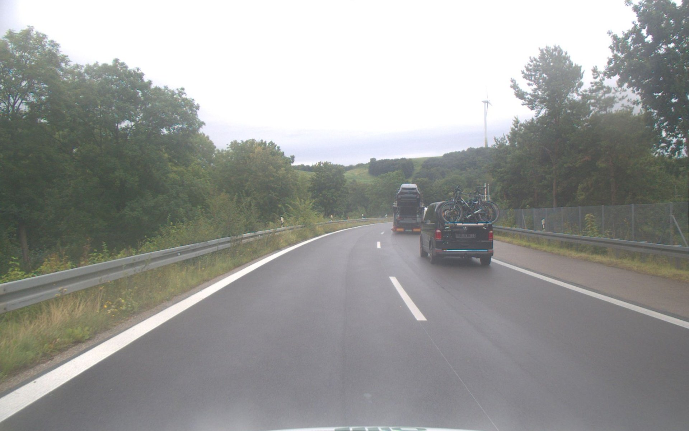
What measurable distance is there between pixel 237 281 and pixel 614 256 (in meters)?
13.6

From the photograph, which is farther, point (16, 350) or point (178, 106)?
point (178, 106)

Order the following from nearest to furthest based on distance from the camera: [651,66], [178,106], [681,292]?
[681,292] → [651,66] → [178,106]

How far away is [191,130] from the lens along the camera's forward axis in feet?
131

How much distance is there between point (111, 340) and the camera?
6698 mm

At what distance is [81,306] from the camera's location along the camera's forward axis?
7828 mm

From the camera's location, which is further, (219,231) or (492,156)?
(492,156)

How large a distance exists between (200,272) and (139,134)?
27.6 meters

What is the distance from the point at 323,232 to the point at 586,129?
18.0 metres

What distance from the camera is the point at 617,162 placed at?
3494 centimetres

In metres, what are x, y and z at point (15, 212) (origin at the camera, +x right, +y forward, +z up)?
(-18.07, 31.30, -0.05)

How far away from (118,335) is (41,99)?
2784cm

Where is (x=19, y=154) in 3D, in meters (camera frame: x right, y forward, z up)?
(-17.27, 30.32, 2.88)

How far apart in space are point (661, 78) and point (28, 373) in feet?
81.1

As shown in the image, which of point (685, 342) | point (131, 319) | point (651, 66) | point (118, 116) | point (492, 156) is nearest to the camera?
point (685, 342)

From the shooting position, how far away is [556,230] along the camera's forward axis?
1029 inches

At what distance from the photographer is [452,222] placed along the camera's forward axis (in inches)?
634

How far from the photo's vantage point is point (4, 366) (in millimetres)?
5268

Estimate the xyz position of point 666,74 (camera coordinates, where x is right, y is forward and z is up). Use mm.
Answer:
(12725, 23303, 5246)

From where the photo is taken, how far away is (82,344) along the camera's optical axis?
6.47 meters

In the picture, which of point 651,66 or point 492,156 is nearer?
point 651,66

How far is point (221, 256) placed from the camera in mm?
15117

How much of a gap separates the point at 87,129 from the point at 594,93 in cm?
3310
